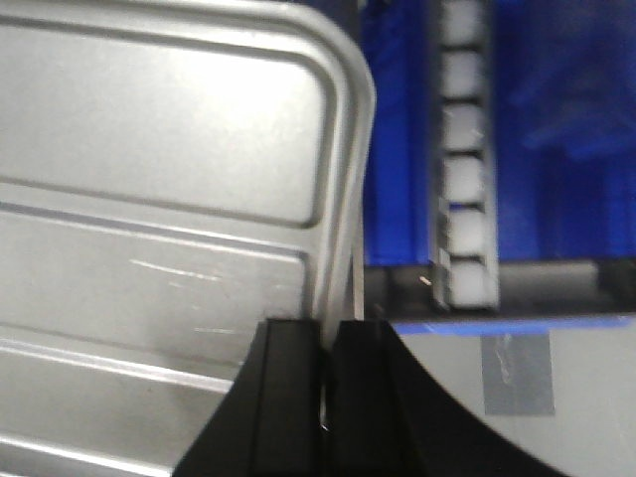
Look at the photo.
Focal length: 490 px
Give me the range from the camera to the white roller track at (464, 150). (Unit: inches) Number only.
13.5
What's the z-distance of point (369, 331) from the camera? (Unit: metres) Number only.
0.105
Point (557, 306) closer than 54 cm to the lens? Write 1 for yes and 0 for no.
1
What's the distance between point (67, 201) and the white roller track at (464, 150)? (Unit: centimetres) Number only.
28.1
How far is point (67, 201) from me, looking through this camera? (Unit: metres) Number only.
0.119
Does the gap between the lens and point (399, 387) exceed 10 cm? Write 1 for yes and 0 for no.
0
